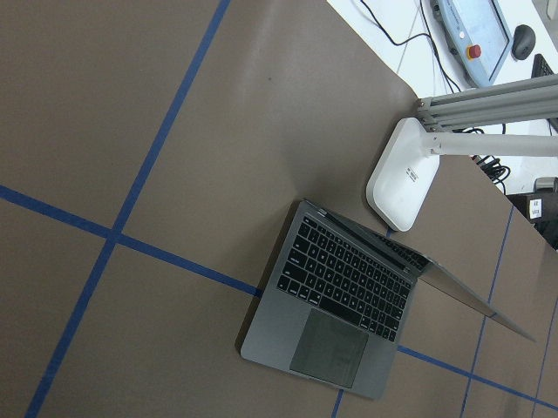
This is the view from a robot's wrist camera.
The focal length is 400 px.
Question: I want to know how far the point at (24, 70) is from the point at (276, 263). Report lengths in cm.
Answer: 32.9 centimeters

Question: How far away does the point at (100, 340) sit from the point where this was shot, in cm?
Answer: 39.1 centimeters

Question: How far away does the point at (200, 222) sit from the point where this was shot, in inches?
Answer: 17.7 inches

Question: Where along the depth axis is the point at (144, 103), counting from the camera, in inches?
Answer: 16.0 inches

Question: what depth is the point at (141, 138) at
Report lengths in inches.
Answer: 16.0 inches

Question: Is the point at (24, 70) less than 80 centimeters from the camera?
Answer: yes

